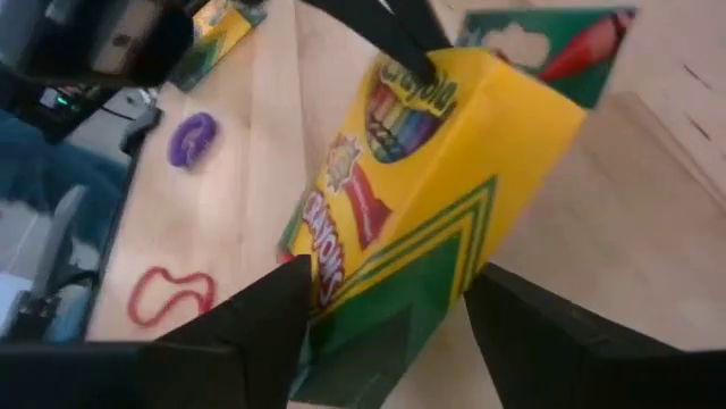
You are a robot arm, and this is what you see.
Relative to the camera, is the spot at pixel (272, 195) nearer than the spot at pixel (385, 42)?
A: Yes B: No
B
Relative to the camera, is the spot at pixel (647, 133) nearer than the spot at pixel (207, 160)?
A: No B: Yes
B
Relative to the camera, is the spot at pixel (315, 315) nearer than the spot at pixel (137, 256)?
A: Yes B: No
A
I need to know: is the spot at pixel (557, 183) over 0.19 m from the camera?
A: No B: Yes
A
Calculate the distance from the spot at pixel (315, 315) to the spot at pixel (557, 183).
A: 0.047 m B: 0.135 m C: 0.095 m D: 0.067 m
C
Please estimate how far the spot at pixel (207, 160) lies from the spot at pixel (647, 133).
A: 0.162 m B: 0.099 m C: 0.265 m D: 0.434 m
C
